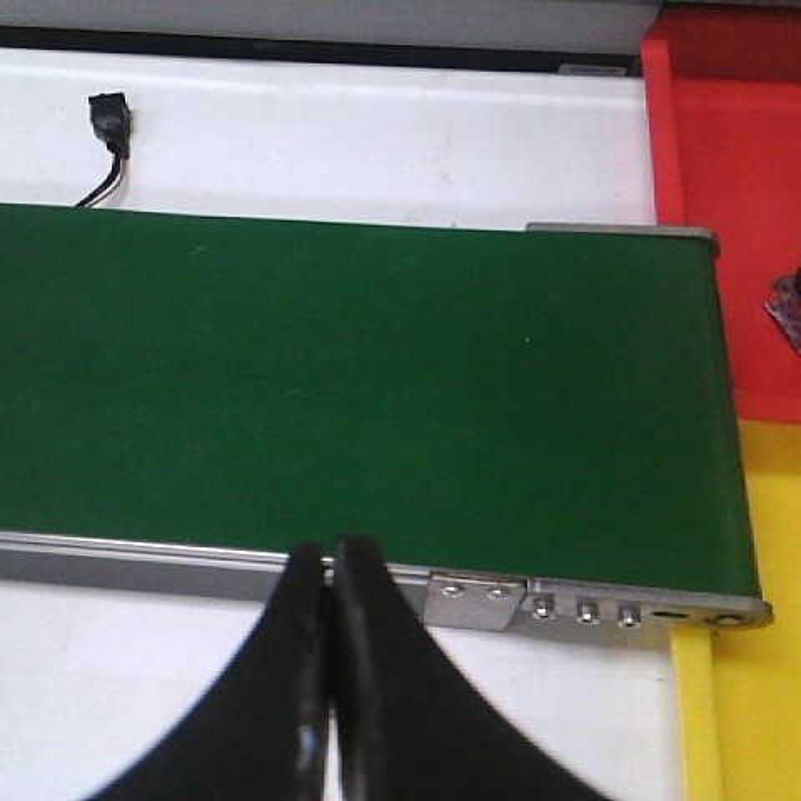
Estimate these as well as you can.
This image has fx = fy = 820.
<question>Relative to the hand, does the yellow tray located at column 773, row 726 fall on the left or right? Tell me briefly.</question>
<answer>From what I can see, right.</answer>
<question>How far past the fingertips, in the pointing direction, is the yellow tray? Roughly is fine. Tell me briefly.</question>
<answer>Approx. 15 centimeters.</answer>
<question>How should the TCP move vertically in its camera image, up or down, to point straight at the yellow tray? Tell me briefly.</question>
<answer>Camera frame says down.</answer>
